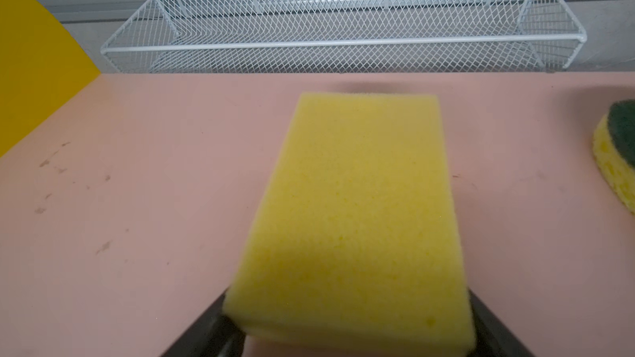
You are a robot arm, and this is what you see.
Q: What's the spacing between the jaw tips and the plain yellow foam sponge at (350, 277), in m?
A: I'd put it at 0.024m.
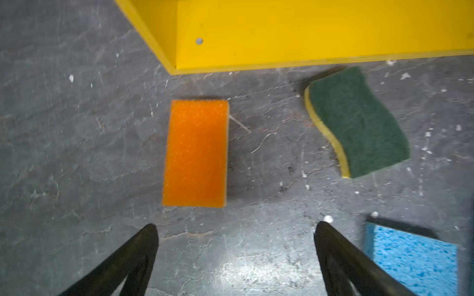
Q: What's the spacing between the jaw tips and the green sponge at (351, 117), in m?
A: I'd put it at 0.170m.
